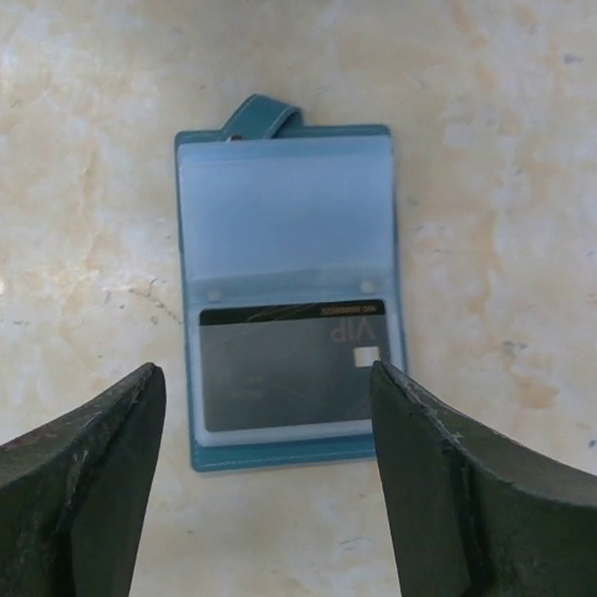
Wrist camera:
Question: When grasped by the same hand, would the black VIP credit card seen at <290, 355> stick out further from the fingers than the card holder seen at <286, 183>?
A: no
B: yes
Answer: A: no

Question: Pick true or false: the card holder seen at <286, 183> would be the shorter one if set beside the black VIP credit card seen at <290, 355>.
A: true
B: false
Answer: B: false

